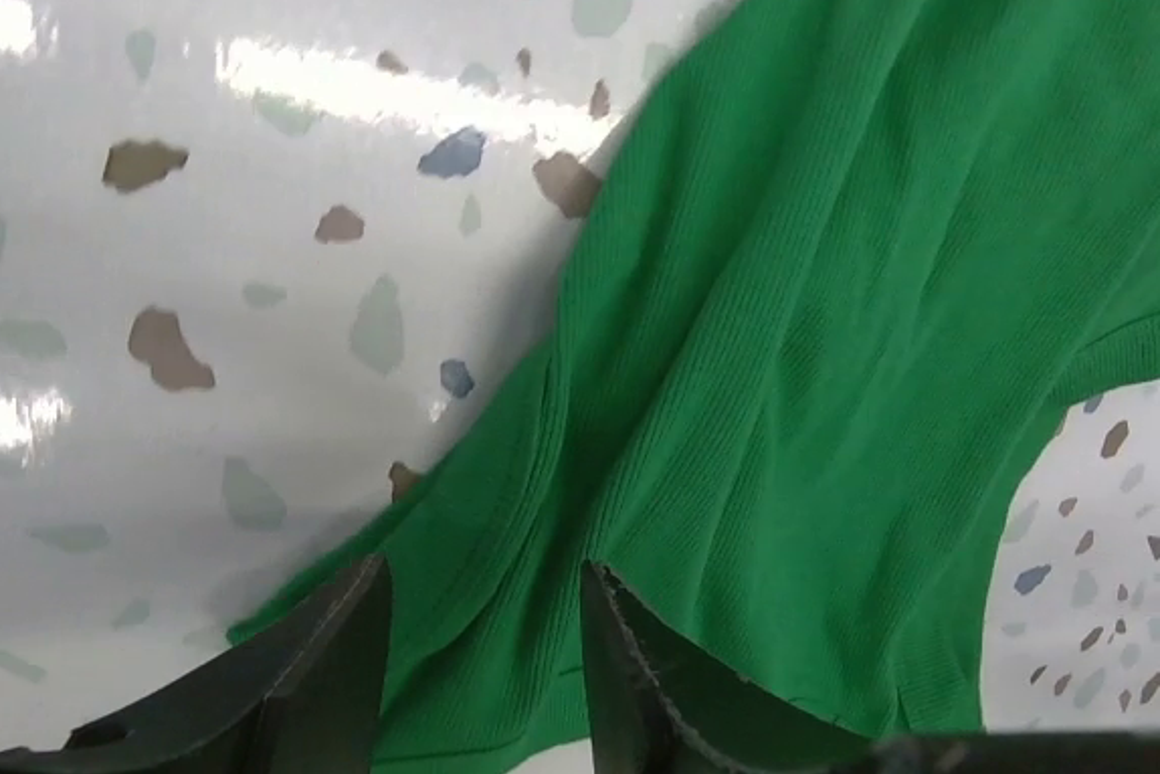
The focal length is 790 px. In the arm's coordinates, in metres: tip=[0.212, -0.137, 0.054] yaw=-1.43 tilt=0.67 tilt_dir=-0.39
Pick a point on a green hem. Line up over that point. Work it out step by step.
Green hem: pixel (449, 772)
Where the gripper would land: (433, 516)
Gap right in the picture: about -0.001 m
Gap up in the picture: about -0.063 m
Picture right, in the arm's axes = (cos(yaw), sin(yaw)) = (cos(-1.43), sin(-1.43)) = (0.140, -0.990)
Picture up, in the arm's axes = (-sin(yaw), cos(yaw)) = (0.990, 0.140)
Move = gap right * picture right + gap up * picture up = -0.001 * (0.140, -0.990) + (-0.063) * (0.990, 0.140) = (-0.063, -0.008) m
Target = tip + move = (0.212, -0.137) + (-0.063, -0.008) = (0.149, -0.145) m
Length of the move = sqrt((-0.063)^2 + (-0.008)^2) = 0.064 m
Lined up before the move (within 0.02 m)? 0.064 >= 0.02, so no
